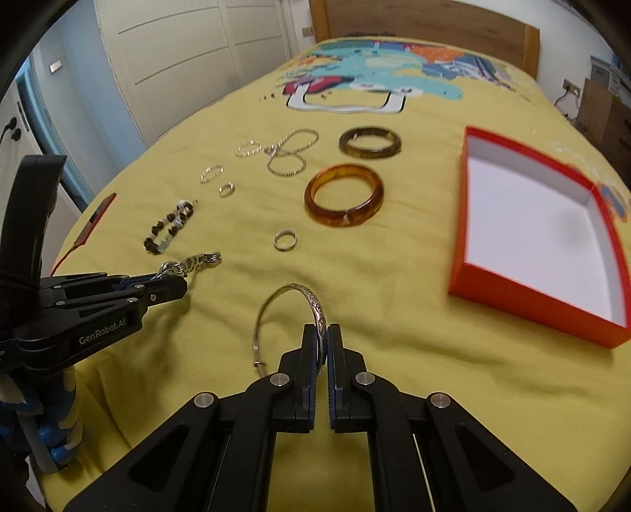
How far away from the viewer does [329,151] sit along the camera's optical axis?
0.882 feet

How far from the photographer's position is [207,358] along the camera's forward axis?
15.9cm

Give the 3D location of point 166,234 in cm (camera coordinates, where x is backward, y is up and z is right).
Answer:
(-24.4, 4.1, -18.4)

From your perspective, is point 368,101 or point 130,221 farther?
point 368,101

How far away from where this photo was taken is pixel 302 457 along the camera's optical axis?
112 mm

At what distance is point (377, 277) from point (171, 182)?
340 mm

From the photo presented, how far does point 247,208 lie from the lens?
0.237 meters

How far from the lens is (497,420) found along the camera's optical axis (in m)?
0.097

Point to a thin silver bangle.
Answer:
(294, 286)

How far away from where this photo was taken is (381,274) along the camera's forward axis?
0.564 ft

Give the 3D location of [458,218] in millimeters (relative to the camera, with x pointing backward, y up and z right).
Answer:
(-187, 45, 121)

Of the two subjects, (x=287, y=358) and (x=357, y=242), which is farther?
(x=357, y=242)

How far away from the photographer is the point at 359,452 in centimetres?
10.9

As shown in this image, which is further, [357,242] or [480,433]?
[357,242]

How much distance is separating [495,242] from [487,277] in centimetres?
7.4

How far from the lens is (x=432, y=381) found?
0.408 feet

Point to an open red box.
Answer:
(532, 305)

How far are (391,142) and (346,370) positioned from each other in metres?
0.276

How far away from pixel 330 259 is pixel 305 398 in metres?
0.126
